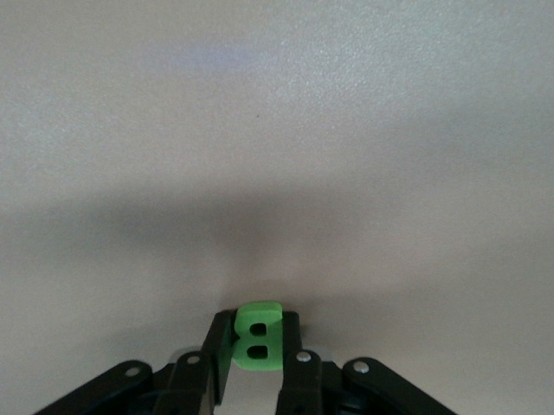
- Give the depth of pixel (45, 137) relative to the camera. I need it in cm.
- 14.0 centimetres
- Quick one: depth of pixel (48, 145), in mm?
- 141 millimetres
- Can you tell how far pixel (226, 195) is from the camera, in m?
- 0.144 metres
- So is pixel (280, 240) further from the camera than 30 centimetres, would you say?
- No
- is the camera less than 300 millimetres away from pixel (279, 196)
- Yes
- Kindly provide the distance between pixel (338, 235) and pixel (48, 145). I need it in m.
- 0.130 metres
